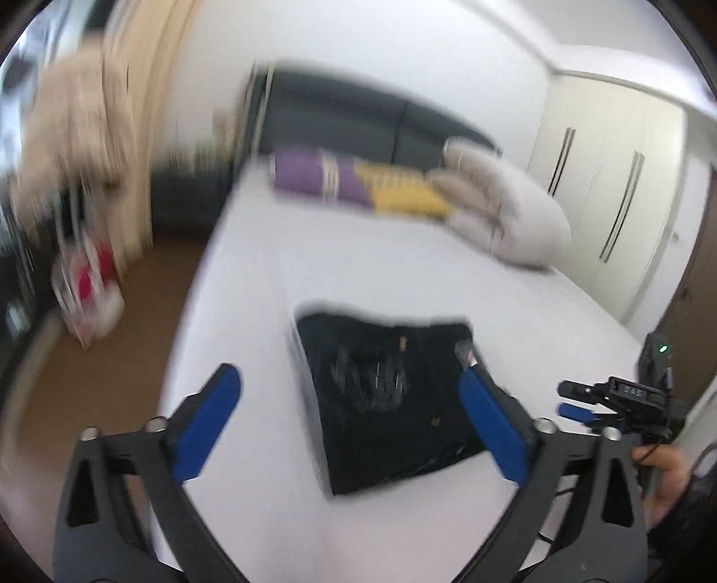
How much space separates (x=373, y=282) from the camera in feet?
1.811

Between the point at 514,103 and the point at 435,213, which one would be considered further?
the point at 514,103

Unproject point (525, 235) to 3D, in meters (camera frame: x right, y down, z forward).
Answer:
(0.764, -0.257, 1.023)

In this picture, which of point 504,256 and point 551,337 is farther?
point 504,256

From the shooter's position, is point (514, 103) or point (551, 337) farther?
point (514, 103)

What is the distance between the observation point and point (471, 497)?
0.211m

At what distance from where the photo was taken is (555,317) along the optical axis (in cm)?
68.9

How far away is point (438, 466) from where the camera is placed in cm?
23.8

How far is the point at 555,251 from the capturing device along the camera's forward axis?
113.9 centimetres

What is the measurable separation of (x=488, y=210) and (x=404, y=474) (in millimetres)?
1288

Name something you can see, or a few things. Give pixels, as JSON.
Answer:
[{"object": "brown floor", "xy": [112, 341]}, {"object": "white bed", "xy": [251, 287]}, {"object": "dark jeans", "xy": [386, 399]}, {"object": "dark headboard", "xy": [368, 121]}]

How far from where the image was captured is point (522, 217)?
3.293ft

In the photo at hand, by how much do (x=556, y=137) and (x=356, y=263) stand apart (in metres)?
3.213

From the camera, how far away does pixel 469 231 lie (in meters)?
1.202

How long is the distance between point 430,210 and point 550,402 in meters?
1.069

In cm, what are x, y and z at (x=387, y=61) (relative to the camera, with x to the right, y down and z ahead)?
(25.1, -168.8, 145.4)

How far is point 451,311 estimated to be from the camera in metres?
0.535

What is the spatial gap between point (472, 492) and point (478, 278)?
64.6 centimetres
